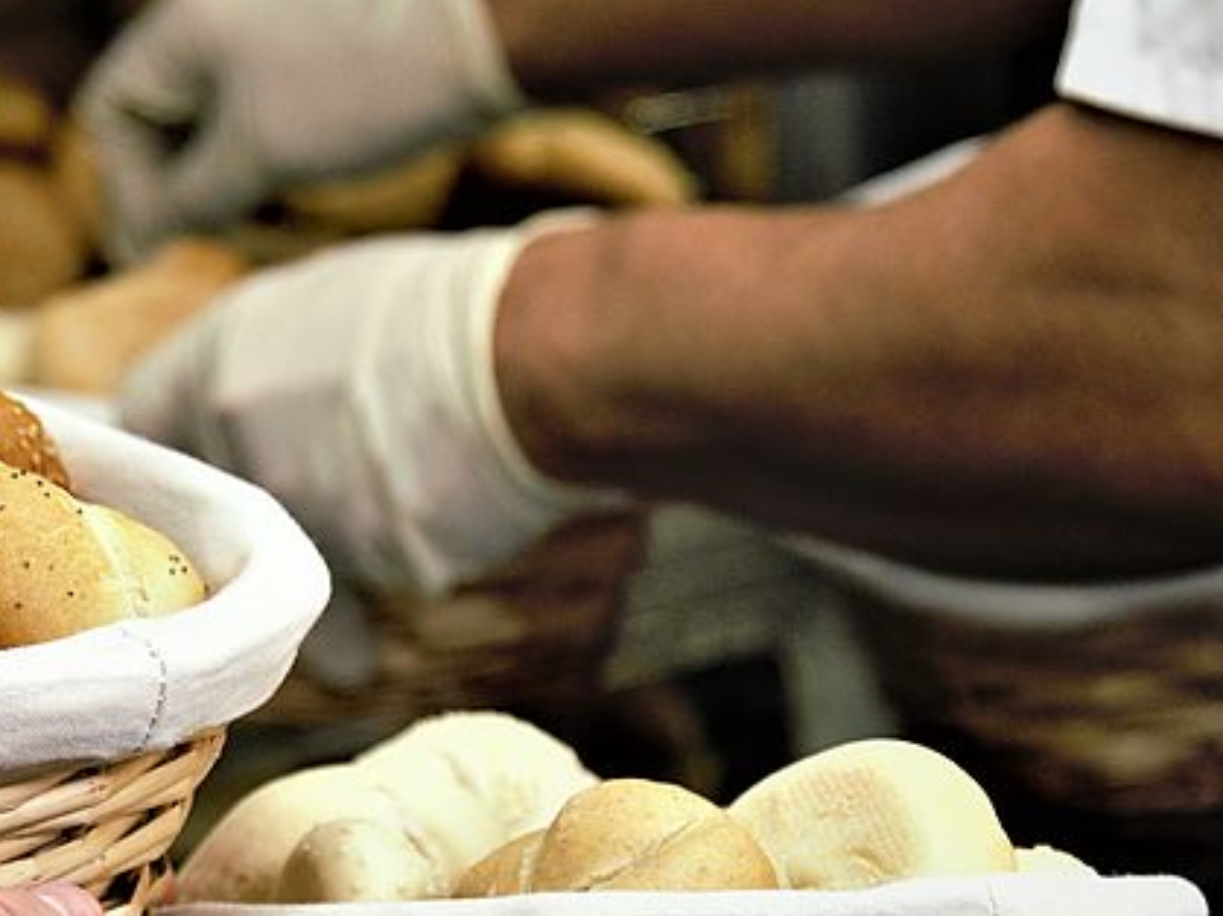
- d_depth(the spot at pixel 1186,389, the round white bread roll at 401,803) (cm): 45
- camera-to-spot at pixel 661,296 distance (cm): 173
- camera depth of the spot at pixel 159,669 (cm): 101
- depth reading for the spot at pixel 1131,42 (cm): 158
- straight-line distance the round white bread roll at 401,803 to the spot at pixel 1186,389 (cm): 55
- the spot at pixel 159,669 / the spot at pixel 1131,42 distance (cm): 68
